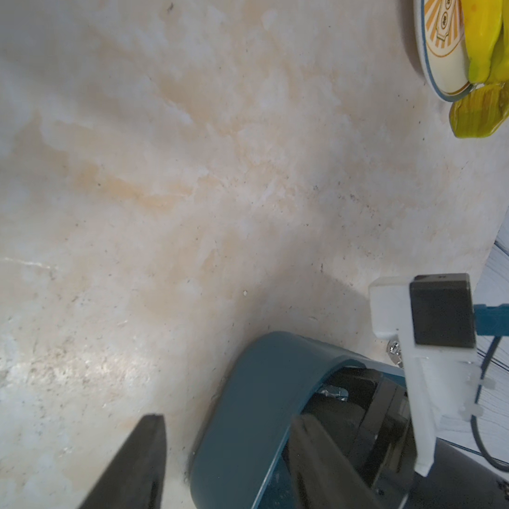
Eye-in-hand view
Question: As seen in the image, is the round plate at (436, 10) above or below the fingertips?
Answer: Above

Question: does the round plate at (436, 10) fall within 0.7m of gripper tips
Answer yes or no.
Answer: Yes

